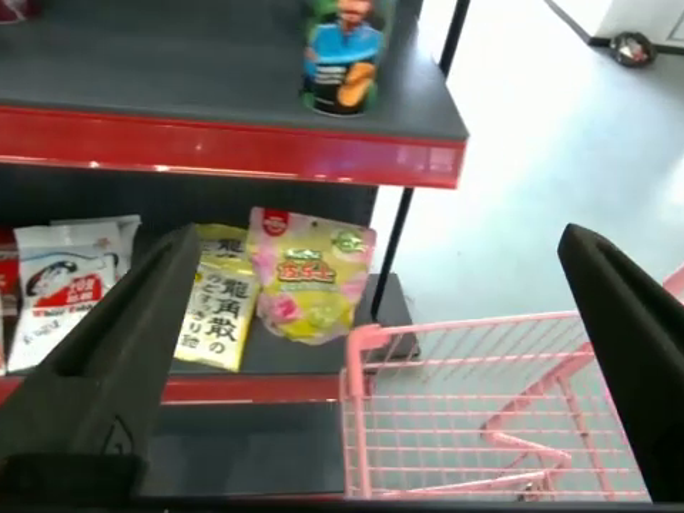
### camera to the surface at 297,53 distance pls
I'd say 18.1 inches.

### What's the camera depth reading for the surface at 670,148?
It's 93.5 inches away.

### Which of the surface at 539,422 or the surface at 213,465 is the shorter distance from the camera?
The surface at 213,465, I think.

